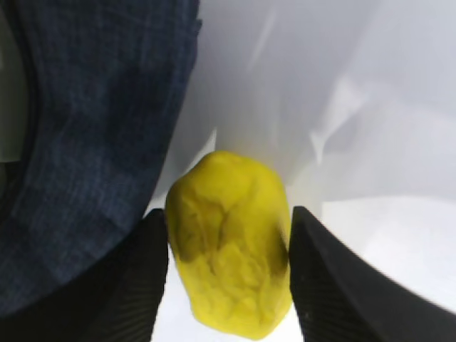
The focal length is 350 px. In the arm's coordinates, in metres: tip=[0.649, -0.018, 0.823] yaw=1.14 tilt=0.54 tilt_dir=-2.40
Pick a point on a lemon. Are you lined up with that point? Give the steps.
Lemon: pixel (228, 243)
Spot straight below the gripper: (226, 231)
Gap right in the image ≈ 0.003 m
Gap up in the image ≈ -0.002 m
Image right, in the arm's axes = (cos(yaw), sin(yaw)) = (cos(1.14), sin(1.14)) = (0.418, 0.909)
Image up, in the arm's axes = (-sin(yaw), cos(yaw)) = (-0.909, 0.418)
Move = gap right · image right + gap up · image up = 0.003 · (0.418, 0.909) + (-0.002) · (-0.909, 0.418) = (0.003, 0.002) m
Goal = tip + move = (0.649, -0.018) + (0.003, 0.002) = (0.652, -0.016) m
Distance to move = √(0.003² + 0.002²) = 0.004 m
Lined up (within 0.02 m)? 0.004 < 0.02, so yes
